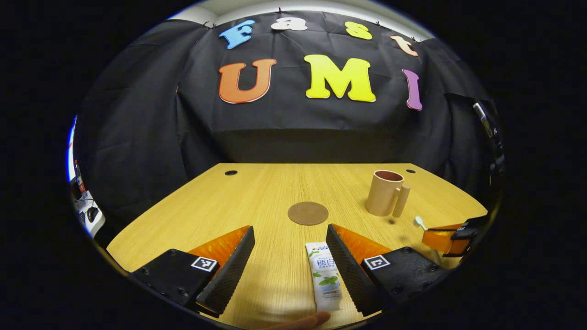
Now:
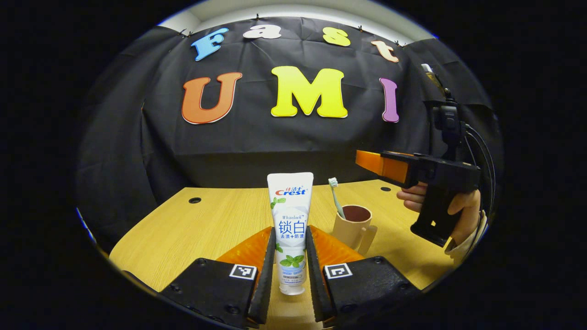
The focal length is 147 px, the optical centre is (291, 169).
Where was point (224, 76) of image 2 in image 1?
[259, 62]
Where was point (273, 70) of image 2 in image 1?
[305, 58]
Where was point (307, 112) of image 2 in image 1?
[339, 96]
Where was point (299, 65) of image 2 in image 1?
[329, 54]
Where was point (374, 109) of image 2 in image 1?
[399, 96]
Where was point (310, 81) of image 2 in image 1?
[340, 69]
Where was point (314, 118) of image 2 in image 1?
[346, 100]
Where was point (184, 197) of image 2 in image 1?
[219, 171]
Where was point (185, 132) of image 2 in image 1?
[223, 111]
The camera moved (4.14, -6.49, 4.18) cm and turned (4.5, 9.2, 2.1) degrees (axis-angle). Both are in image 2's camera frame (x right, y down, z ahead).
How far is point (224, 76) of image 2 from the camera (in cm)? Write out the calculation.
In image 1: (259, 62)
Lens distortion: too large to triangulate
Depth by eye ≈ 47.3 cm
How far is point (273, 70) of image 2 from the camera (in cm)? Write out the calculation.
In image 1: (305, 58)
Lens distortion: too large to triangulate
Depth by eye ≈ 50.0 cm
